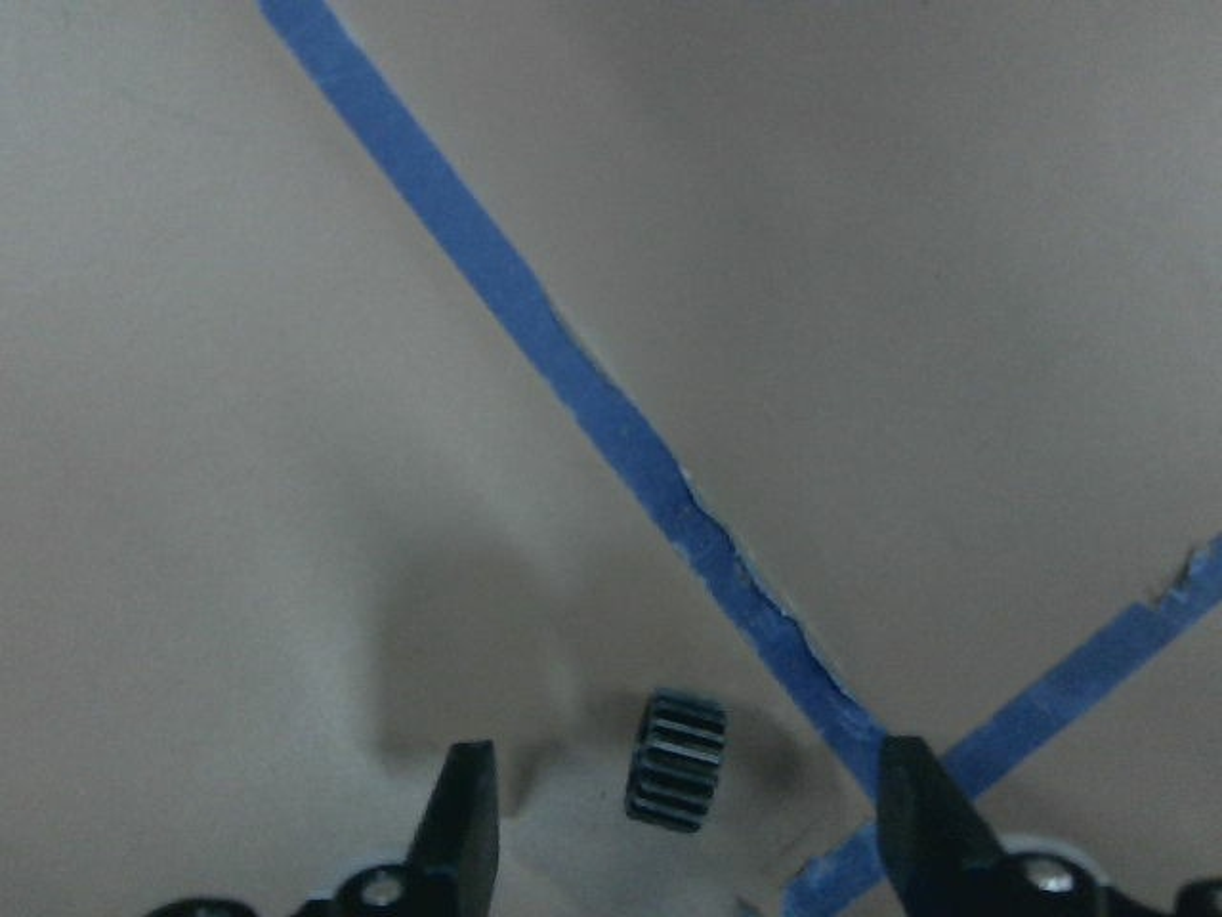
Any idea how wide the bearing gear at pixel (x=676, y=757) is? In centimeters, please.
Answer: About 1.5 cm
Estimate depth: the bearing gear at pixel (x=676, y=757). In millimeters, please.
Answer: About 148 mm
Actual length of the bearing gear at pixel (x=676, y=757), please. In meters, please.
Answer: About 0.022 m
